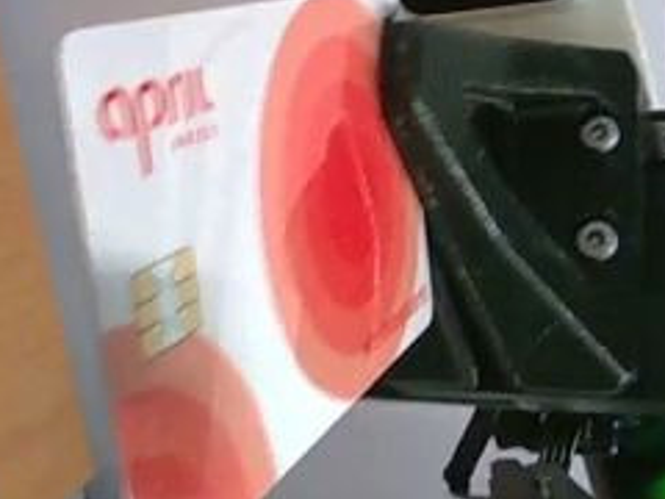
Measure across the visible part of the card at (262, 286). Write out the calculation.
Actual size ≈ 5.1 cm
Endpoints: (221, 8), (290, 466)
Size in pixels = sqrt((290 - 221)^2 + (466 - 8)^2) = 463 px
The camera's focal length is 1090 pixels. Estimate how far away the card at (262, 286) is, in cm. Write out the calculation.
Depth = focal length * actual size / size in pixels = 1090 * 5.1 / 463 = 12.0 cm
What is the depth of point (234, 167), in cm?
11.6
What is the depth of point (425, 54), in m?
0.158
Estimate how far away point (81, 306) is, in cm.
78.4
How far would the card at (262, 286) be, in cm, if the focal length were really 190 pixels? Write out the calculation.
Depth = focal length * actual size / size in pixels = 190 * 5.1 / 463 = 2.1 cm
